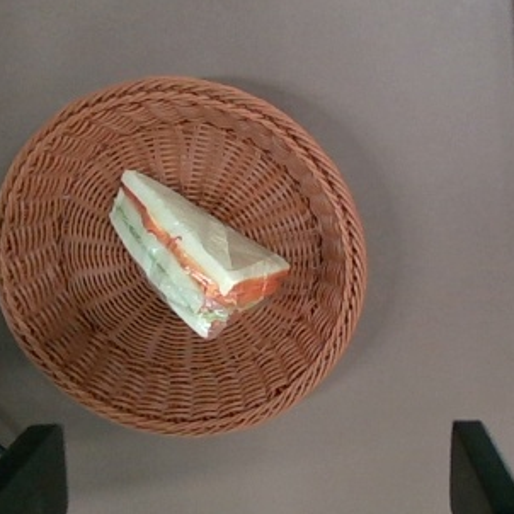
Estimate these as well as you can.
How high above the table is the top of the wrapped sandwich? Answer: Around 0.132 meters.
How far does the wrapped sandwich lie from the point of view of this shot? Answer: Around 0.450 meters.
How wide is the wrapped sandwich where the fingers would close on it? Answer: Around 0.074 meters.
